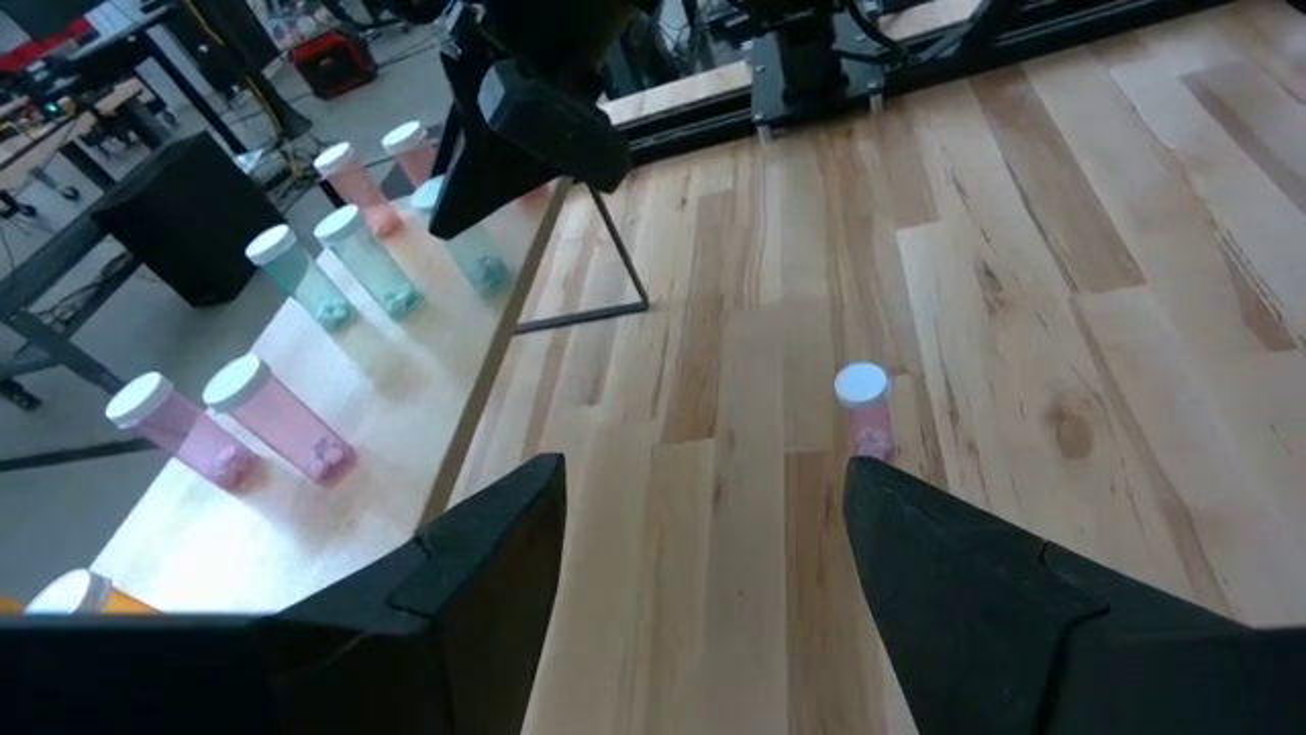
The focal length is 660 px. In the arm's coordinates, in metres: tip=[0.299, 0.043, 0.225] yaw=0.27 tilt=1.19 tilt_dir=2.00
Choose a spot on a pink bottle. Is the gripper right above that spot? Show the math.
Pink bottle: at (152, 411)
Where the gripper would land: below the image
Error right in the image ≈ -0.270 m
Error up in the image ≈ 0.135 m
Image right, in the arm's axes = (cos(yaw), sin(yaw)) = (cos(0.27), sin(0.27)) = (0.964, 0.267)
Image up, in the arm's axes = (-sin(yaw), cos(yaw)) = (-0.267, 0.964)
Move = error right × image right + error up × image up = -0.270 × (0.964, 0.267) + 0.135 × (-0.267, 0.964) = (-0.296, 0.058) m
Target = tip + move = (0.299, 0.043) + (-0.296, 0.058) = (0.003, 0.101) m
Length of the move = √((-0.296)² + 0.058²) = 0.302 m
Lined up (within 0.02 m)? 0.302 ≥ 0.02, so no
